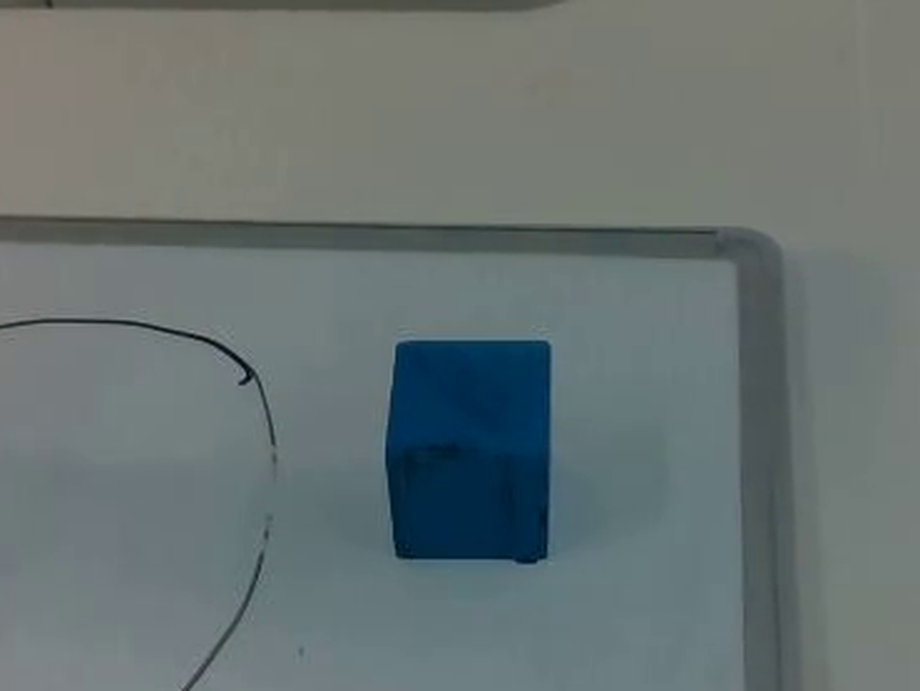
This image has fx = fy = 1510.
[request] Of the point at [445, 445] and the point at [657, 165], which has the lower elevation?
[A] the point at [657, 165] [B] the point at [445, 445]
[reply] [A] the point at [657, 165]
